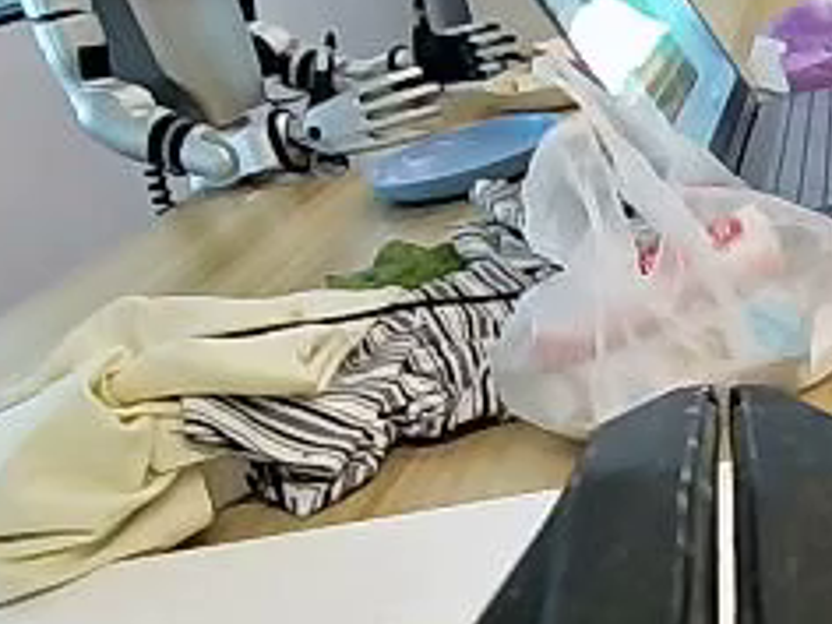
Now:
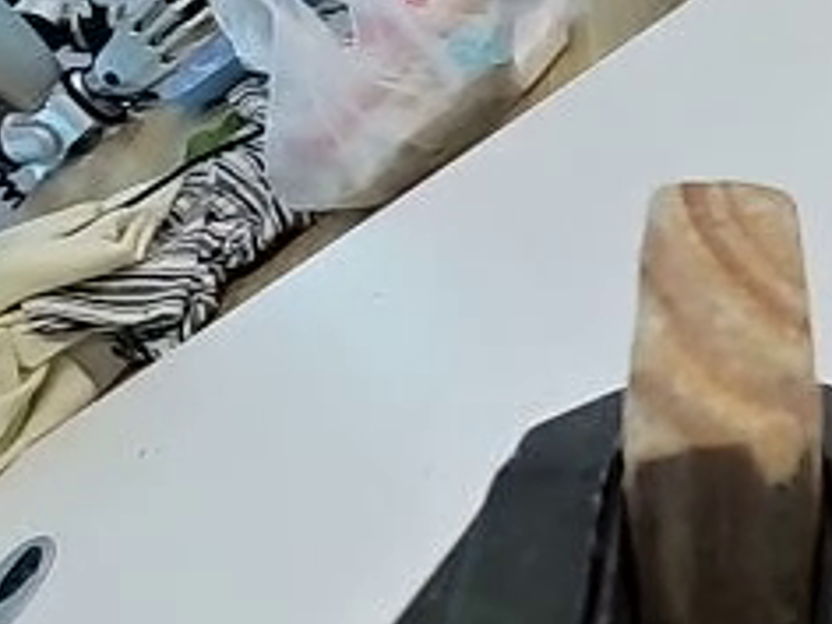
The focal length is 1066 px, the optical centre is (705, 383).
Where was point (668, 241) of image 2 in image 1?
moved
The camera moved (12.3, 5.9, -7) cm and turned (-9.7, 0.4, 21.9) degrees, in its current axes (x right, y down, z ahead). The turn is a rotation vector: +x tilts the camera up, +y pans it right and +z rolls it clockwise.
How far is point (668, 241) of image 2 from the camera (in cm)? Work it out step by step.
Match in image 1: it moved, so can't triangulate
Estimated depth ≈ 8.2 cm
